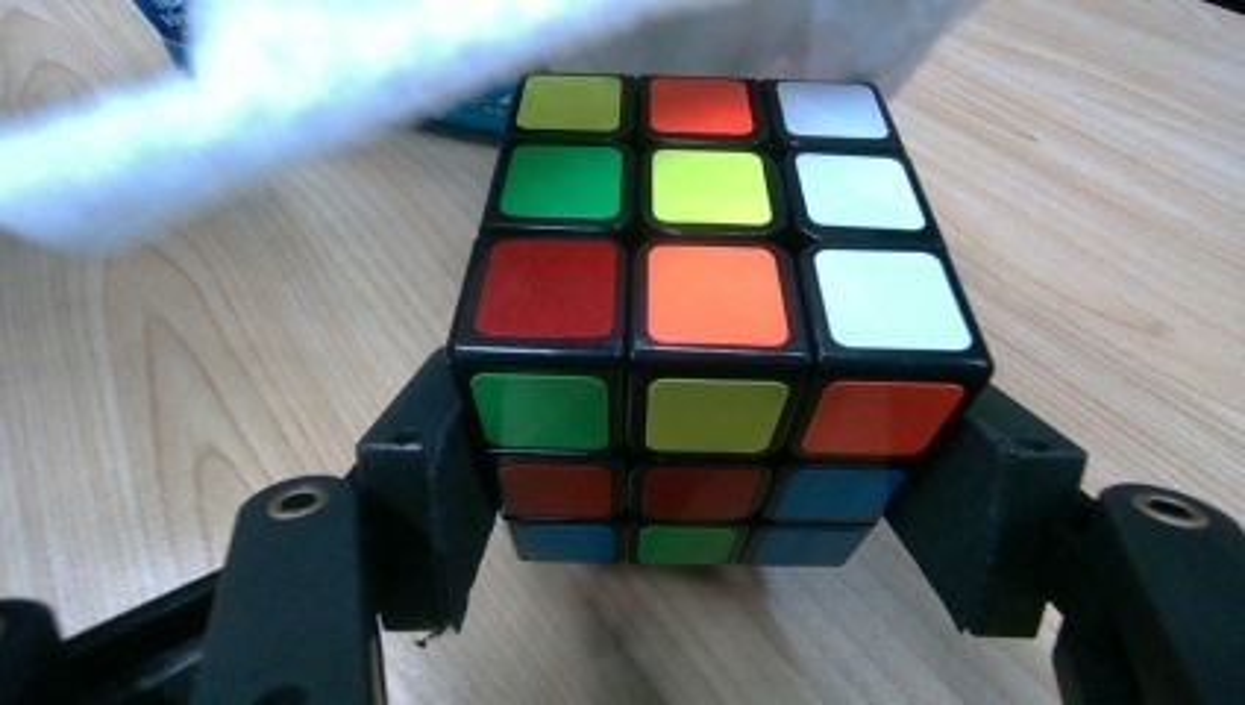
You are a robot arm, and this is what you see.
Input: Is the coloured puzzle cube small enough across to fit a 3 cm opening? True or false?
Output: False
